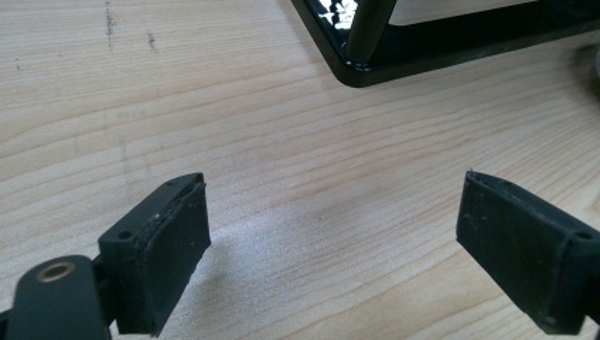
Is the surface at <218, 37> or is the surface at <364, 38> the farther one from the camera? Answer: the surface at <218, 37>
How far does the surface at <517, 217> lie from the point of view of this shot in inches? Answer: around 3.0 inches
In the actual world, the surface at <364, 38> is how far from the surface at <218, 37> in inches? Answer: around 3.3 inches
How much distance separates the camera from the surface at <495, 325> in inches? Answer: around 4.8 inches
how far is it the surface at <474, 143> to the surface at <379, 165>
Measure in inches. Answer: around 2.3 inches
